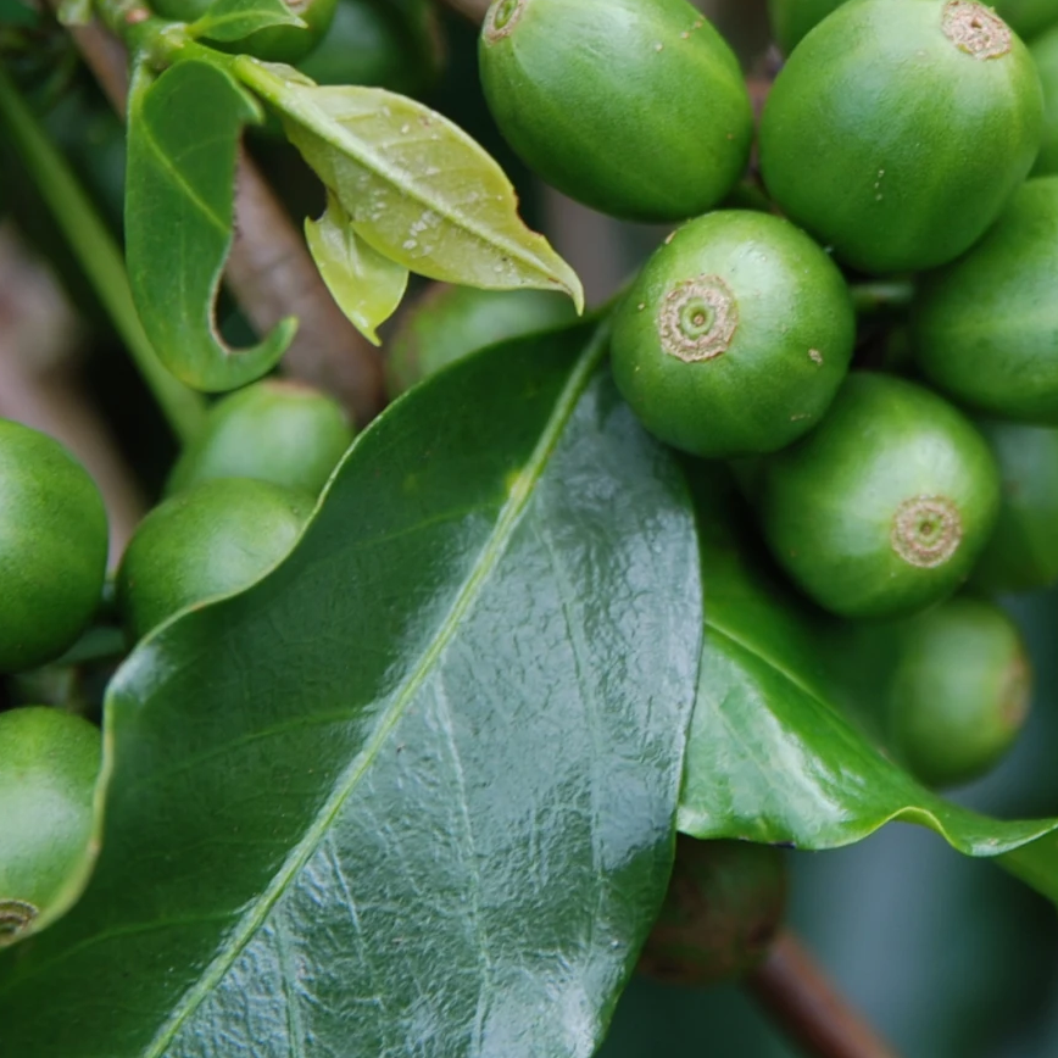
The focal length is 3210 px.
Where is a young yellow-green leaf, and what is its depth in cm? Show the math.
Location: (412, 184)
Opposite edges: (240, 61), (584, 307)
Span in the image = sqrt((584 - 240)^2 + (307 - 61)^2) = 423 px
True span: about 2.0 cm
Depth = focal length * true span / span in the image = 3210 * 2.0 / 423 = 15.2 cm
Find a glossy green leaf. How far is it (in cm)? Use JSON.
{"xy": [867, 790], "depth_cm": 15.0}
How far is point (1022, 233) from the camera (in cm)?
16.0
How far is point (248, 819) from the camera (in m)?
0.147
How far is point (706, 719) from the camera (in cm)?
15.5
